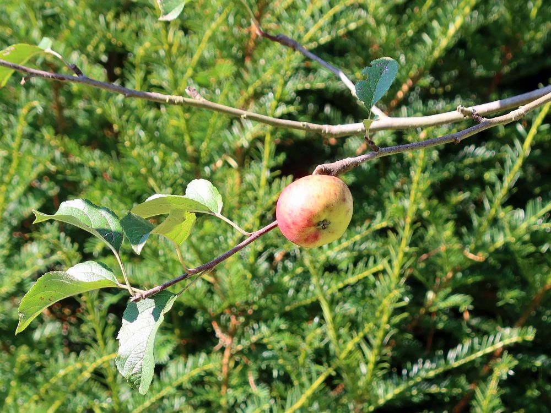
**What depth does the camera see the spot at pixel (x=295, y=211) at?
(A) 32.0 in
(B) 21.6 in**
(B) 21.6 in

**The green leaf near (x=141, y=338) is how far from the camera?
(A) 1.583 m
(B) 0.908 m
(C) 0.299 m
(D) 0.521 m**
(D) 0.521 m

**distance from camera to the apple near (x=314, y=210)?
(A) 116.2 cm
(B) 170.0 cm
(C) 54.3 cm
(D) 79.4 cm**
(C) 54.3 cm

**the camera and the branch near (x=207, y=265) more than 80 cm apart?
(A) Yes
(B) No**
(B) No

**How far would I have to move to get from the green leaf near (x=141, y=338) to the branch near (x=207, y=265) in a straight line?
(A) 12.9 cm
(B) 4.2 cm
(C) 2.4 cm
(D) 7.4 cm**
(D) 7.4 cm

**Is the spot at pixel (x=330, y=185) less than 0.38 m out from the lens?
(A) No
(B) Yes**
(A) No

